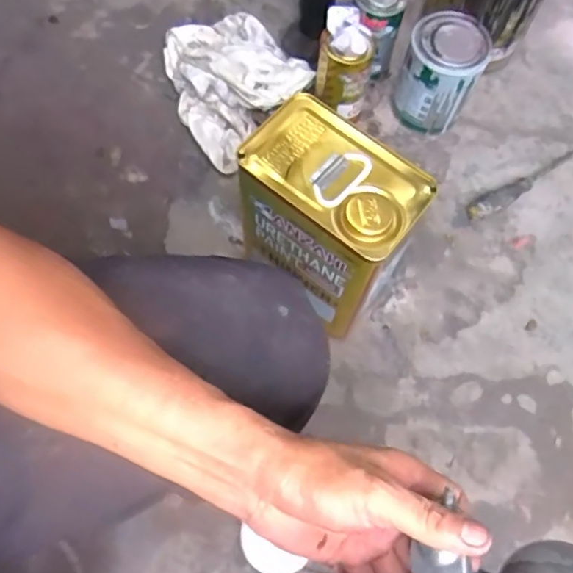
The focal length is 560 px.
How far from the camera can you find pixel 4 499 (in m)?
0.373

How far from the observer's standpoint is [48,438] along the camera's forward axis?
0.384 m

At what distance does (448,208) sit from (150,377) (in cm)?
55.0

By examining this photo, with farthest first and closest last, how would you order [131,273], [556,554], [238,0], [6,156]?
[238,0] > [6,156] > [131,273] > [556,554]

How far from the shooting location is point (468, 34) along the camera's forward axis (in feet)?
2.356

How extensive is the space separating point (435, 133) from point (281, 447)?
0.616 meters

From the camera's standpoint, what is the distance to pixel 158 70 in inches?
33.49

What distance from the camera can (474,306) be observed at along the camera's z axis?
727 mm

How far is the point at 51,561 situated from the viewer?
1.934 ft

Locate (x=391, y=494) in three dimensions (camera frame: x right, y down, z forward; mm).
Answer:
(58, 114, 314)

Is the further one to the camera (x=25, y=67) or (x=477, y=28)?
(x=25, y=67)

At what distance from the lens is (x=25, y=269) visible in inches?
13.43

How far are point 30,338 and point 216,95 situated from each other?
21.51 inches

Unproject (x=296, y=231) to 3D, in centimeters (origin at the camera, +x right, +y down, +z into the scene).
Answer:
(1.0, -5.2, 52.7)

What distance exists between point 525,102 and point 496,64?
7.4cm

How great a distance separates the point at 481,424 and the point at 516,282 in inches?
7.66

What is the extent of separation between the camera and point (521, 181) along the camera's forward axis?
0.764m

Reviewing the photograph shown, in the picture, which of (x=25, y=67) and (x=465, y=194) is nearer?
(x=465, y=194)

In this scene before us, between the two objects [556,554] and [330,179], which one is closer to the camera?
[556,554]

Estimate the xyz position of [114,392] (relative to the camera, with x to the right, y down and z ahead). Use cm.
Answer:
(-10.2, 6.2, 33.8)

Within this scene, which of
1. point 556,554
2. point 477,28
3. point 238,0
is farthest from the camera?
point 238,0

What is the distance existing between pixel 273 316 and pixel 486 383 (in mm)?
383

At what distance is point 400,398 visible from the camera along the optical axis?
68.0 cm
